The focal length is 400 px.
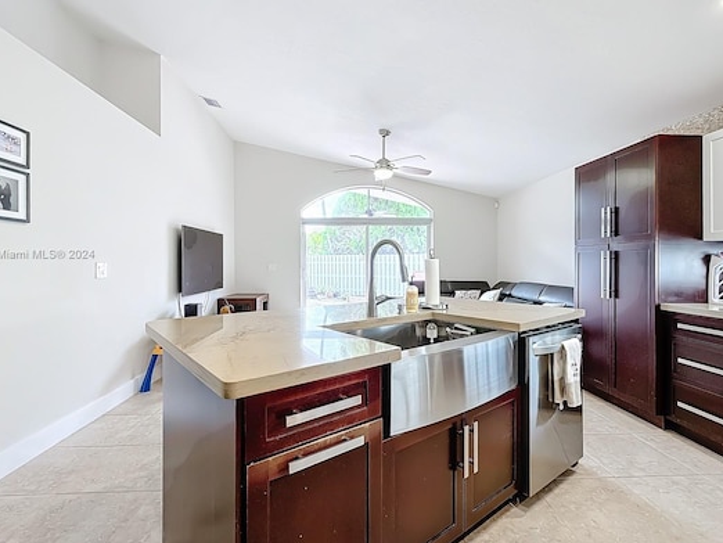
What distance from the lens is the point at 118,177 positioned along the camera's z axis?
3.22 m

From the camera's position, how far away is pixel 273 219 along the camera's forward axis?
253 inches

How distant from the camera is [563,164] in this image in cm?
454

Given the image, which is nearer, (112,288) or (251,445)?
(251,445)

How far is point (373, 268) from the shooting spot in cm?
203

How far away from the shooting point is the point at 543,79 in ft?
8.90

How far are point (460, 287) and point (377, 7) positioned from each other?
4685 millimetres

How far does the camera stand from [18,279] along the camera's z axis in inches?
91.3

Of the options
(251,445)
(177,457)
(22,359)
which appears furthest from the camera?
(22,359)

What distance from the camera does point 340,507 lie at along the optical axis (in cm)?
116

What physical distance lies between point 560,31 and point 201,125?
4185 mm

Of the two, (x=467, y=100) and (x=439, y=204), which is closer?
(x=467, y=100)

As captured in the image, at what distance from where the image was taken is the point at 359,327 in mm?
1816

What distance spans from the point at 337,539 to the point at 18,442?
2.24 meters

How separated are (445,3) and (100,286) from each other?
308 cm

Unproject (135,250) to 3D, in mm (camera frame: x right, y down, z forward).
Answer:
(-2006, -198, 3509)

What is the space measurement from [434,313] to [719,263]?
2.26 meters

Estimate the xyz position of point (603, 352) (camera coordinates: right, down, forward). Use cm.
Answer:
(197, 65, 328)

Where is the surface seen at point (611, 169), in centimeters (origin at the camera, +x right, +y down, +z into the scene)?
(197, -81, 310)

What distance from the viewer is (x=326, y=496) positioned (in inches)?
44.3

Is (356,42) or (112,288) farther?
(112,288)

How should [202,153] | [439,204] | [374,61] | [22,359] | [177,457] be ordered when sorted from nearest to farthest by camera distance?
[177,457] → [22,359] → [374,61] → [202,153] → [439,204]

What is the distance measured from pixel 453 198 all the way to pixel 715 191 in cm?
417
